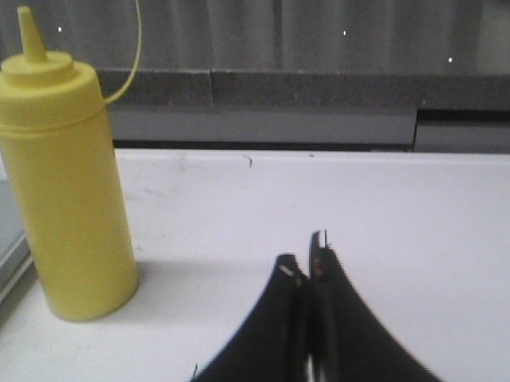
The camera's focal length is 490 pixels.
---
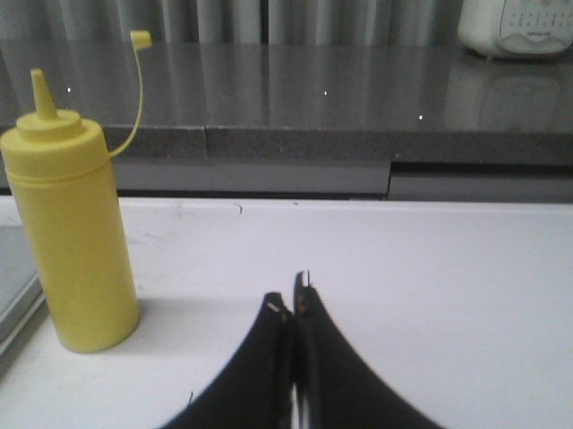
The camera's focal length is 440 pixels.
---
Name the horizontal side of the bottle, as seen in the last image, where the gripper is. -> right
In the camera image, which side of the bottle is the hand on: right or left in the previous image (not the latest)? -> right
